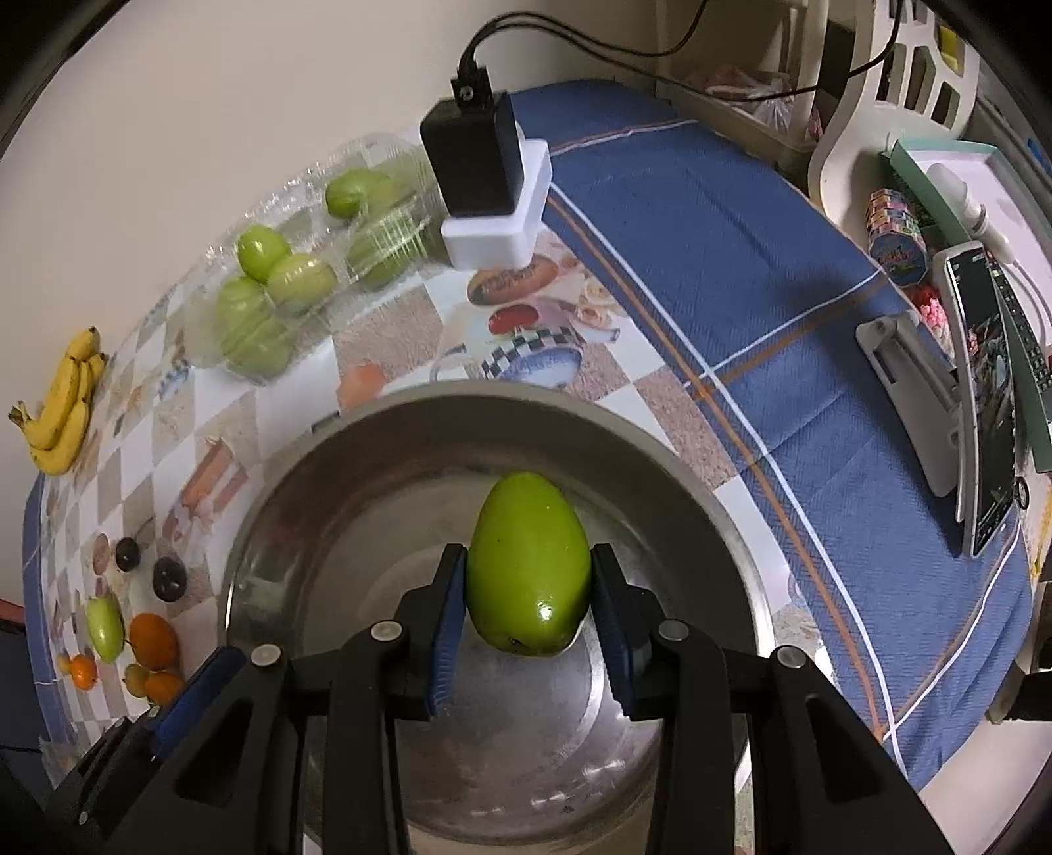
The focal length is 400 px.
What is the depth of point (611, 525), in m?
0.158
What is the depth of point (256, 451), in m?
0.205
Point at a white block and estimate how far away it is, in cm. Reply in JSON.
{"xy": [490, 241], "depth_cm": 19.9}
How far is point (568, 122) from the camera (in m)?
0.277
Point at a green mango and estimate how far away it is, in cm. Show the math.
Location: (528, 563)
Endpoints: (467, 561), (591, 567)
Apparent size = sqrt((591 - 467)^2 + (567 - 561)^2) = 124 px
Real size ≈ 3.4 cm
Distance = focal length * real size / apparent size = 400 * 3.4 / 124 = 11.0 cm
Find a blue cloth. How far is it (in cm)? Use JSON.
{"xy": [724, 250], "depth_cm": 20.1}
